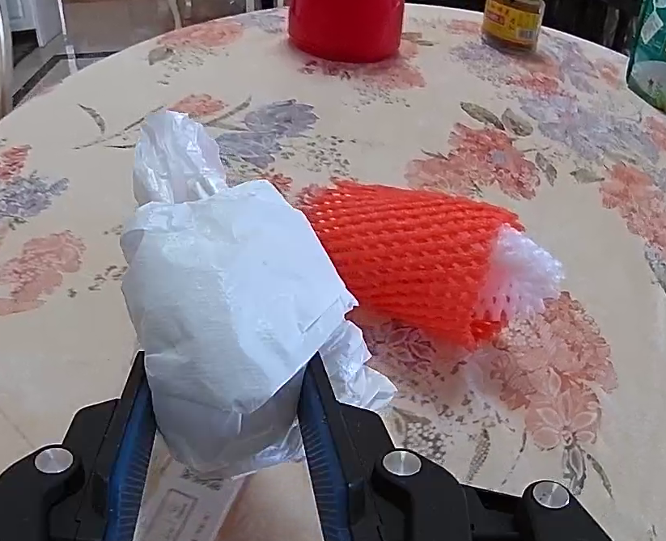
1. how far is pixel (592, 409) from pixel (296, 525) in real life
(in m)
I'd say 0.173 metres.
2. Need the farther of pixel (592, 409) and pixel (296, 525) from the camera.
Looks like pixel (592, 409).
3. What's the camera's distance to pixel (227, 429)? (in m)
Its depth is about 0.091 metres.
